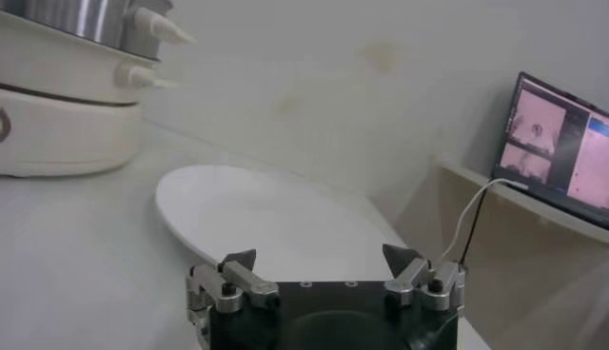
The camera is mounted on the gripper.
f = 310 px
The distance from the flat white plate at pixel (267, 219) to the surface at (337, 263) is 11.4 centimeters.
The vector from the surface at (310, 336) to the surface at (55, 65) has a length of 32.3 centimeters.
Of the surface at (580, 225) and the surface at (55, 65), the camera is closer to the surface at (55, 65).
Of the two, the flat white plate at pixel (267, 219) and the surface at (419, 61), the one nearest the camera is the flat white plate at pixel (267, 219).
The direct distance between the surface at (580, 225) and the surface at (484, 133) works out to 39.3 centimeters.
